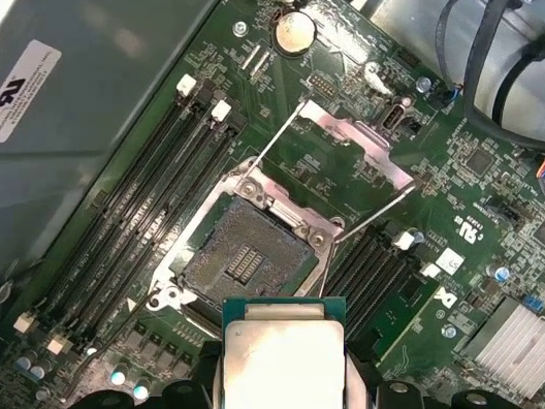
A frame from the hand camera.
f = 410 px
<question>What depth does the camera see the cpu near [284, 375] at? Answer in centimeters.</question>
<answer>Measured from the camera, the cpu near [284, 375] is 14.5cm away.</answer>
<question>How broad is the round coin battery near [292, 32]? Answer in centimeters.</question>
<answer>In reality, the round coin battery near [292, 32] is 2.3cm wide.</answer>
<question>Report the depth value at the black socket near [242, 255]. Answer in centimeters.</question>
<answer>From where the picture was taken, the black socket near [242, 255] is about 22.5cm away.</answer>
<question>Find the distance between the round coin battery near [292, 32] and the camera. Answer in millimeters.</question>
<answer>The camera is separated from the round coin battery near [292, 32] by 207mm.</answer>
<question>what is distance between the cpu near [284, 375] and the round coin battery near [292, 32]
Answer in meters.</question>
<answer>Measured point to point, the cpu near [284, 375] and the round coin battery near [292, 32] are 0.160m apart.</answer>
